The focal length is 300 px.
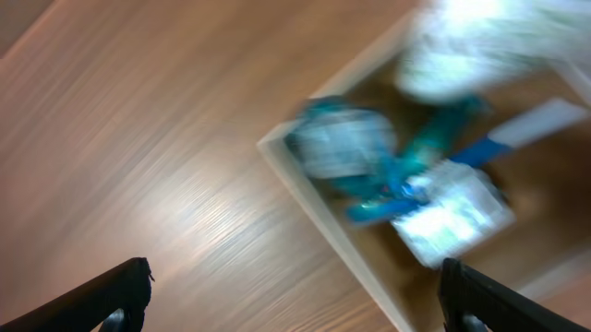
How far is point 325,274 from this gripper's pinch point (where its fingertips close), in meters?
0.238

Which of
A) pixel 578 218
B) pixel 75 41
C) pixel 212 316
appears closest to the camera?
pixel 578 218

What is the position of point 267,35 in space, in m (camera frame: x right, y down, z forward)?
(-0.031, -0.143, 0.326)

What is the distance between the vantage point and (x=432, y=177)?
253 millimetres

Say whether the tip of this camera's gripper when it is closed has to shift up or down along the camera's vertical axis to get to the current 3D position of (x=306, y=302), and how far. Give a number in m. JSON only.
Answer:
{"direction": "down", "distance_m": 0.113}

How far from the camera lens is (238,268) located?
13.26 inches

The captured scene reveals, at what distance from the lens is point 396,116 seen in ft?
0.980

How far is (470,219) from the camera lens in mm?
261

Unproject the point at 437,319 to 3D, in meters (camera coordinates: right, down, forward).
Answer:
(0.109, 0.118, 0.229)

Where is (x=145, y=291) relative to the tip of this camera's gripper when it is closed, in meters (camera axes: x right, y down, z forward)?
(-0.047, 0.006, -0.001)

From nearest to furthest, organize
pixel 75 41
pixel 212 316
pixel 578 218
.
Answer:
pixel 578 218
pixel 212 316
pixel 75 41

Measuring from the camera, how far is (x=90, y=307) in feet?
0.226

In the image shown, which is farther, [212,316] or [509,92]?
[212,316]

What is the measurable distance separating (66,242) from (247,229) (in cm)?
25.2

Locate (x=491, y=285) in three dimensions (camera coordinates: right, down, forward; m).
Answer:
(0.048, 0.029, 0.073)

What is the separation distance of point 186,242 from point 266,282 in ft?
0.344

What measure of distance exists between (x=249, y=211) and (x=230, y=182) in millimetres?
40

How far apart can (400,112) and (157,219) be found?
11.83 inches

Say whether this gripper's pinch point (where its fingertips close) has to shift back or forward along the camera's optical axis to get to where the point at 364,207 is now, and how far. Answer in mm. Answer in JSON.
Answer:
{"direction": "forward", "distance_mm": 181}

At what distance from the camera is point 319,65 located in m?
0.315

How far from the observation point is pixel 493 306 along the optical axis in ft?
0.228

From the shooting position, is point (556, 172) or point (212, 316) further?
point (212, 316)

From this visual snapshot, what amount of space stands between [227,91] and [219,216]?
141 mm

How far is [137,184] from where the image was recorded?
363 mm

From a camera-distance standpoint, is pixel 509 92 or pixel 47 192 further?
pixel 47 192

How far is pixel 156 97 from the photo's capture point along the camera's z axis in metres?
0.355

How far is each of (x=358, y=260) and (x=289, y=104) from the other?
17.5 cm
